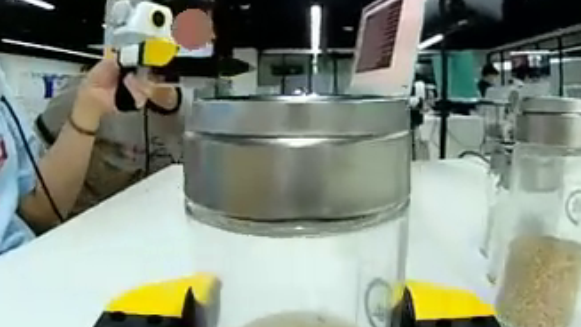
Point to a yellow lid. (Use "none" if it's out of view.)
none

